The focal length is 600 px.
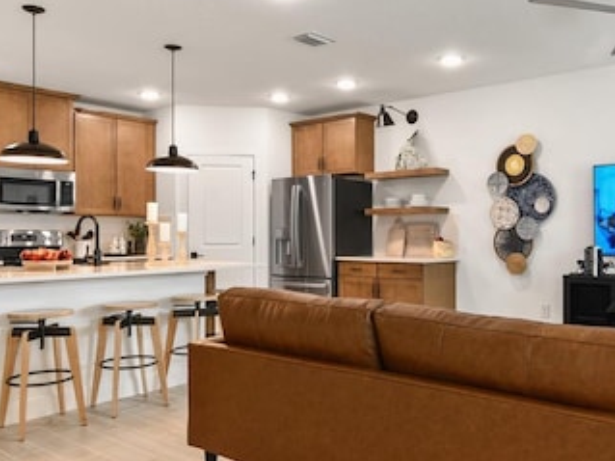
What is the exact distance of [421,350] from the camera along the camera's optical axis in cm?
200

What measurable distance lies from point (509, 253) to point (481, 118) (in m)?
1.38

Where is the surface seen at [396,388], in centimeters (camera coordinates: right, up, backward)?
(31, -53, -203)

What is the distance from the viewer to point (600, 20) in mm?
3819

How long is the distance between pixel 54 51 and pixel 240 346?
11.2 feet

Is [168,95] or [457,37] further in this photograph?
[168,95]

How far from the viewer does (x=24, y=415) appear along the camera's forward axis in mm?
3633

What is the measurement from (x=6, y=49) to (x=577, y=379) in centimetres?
484

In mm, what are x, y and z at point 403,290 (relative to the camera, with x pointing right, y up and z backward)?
(955, -581, -5817)

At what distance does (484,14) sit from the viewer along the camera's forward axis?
12.5 ft

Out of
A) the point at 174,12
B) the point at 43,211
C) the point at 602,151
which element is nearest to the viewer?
the point at 174,12

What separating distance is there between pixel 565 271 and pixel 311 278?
2.65m

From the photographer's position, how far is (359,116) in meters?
6.61

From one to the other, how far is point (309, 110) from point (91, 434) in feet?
14.8

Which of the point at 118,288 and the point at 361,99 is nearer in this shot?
the point at 118,288

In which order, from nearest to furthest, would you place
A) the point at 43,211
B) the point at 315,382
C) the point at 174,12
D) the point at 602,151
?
the point at 315,382 → the point at 174,12 → the point at 602,151 → the point at 43,211

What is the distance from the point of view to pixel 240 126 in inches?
276

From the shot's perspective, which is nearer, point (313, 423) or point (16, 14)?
point (313, 423)

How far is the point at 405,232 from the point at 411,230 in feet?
0.24

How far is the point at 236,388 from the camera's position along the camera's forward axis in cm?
259

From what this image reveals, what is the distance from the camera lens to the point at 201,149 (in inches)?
277

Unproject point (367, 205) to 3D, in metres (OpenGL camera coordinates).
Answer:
(0.70, 0.28, -6.79)

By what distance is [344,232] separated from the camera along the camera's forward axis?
6481 millimetres
